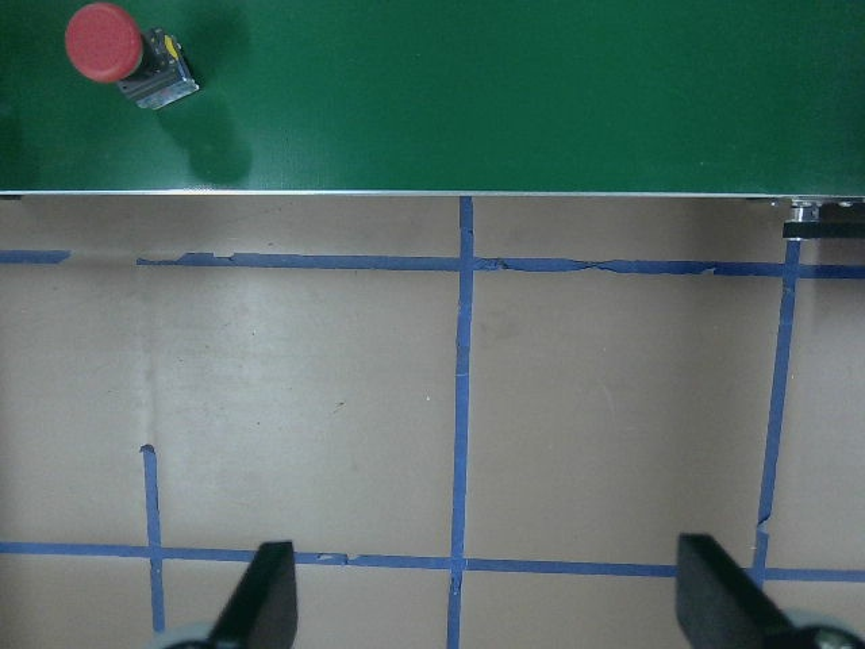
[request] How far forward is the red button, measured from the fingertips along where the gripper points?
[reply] 18.9 cm.
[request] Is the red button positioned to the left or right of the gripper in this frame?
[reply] Left.
